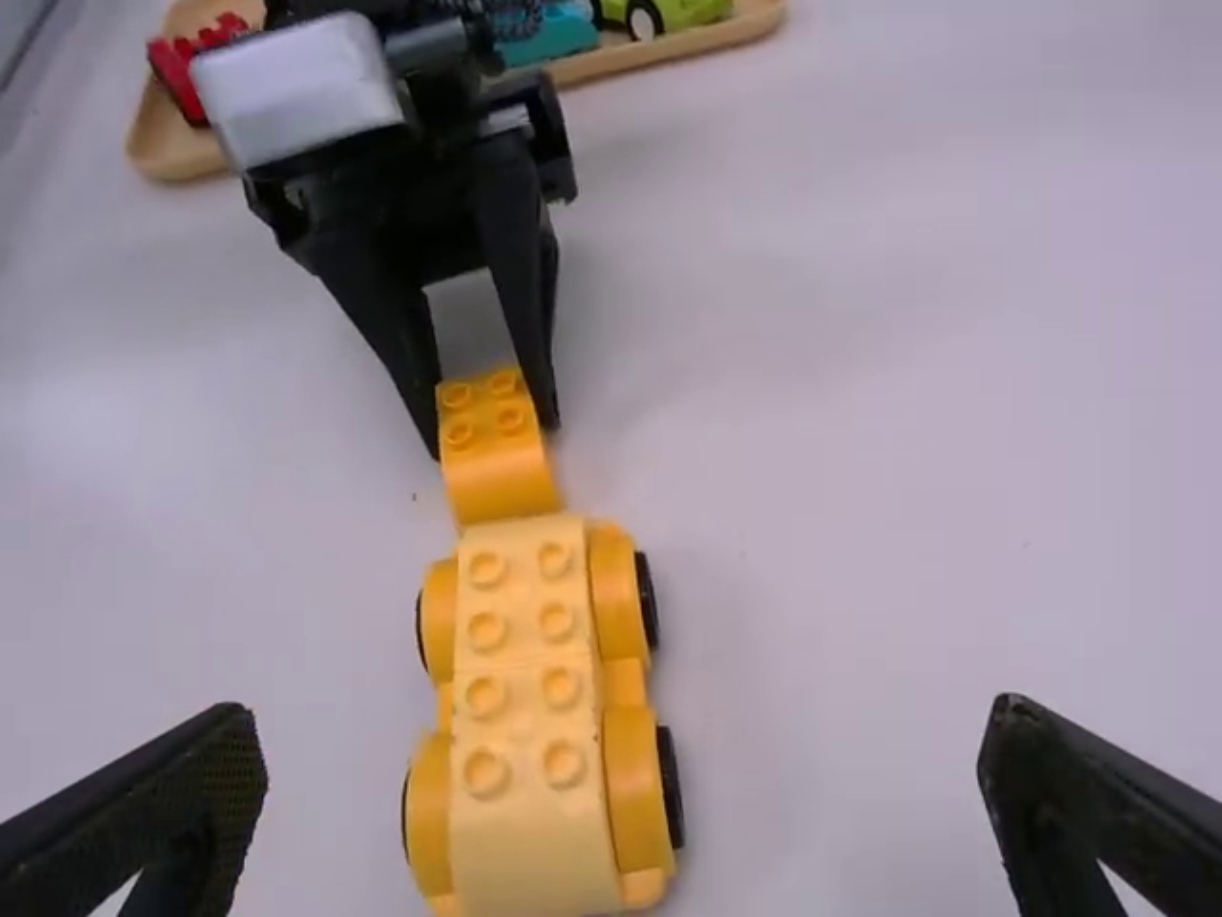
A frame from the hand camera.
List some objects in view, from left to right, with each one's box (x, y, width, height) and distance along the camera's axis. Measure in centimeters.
1. wooden tray: [126, 0, 661, 181]; 42.0 cm
2. red toy block: [147, 11, 103, 117]; 41.2 cm
3. yellow toy car: [401, 371, 283, 546]; 15.0 cm

